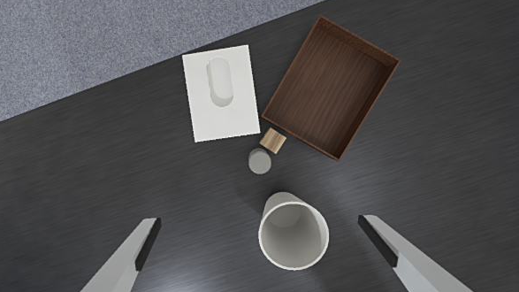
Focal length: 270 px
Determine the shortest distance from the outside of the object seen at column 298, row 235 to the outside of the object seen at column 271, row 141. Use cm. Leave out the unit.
6.6

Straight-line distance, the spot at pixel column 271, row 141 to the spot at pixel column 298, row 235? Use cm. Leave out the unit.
15.5

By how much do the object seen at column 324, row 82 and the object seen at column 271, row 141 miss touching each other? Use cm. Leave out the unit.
0.7

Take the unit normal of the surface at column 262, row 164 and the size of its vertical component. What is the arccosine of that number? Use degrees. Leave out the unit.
0

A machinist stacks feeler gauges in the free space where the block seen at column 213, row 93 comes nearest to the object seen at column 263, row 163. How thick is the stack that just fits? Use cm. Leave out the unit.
2.7

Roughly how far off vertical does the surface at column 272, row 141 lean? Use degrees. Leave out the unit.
90

